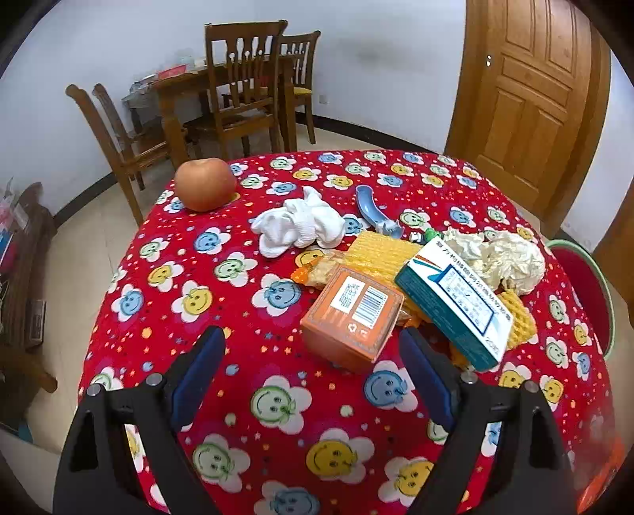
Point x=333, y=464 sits 10.5 cm from the camera.
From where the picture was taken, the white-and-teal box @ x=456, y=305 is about 12.4 cm away.
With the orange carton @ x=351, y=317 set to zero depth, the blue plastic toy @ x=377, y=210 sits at 12.2 cm.
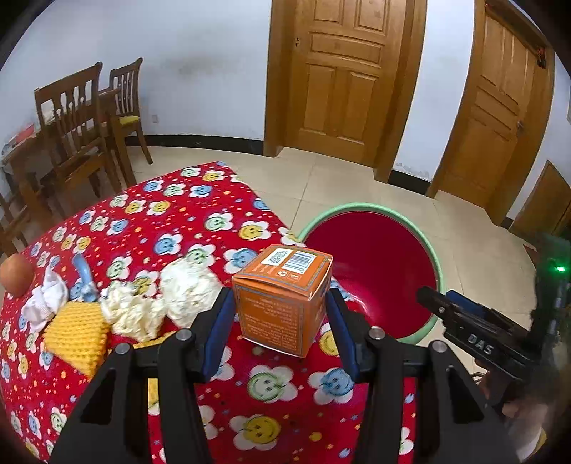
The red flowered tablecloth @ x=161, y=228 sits 26.5 cm from the camera.
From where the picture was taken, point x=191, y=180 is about 35.1 cm away.
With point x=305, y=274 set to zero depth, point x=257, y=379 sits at 4.4 cm.
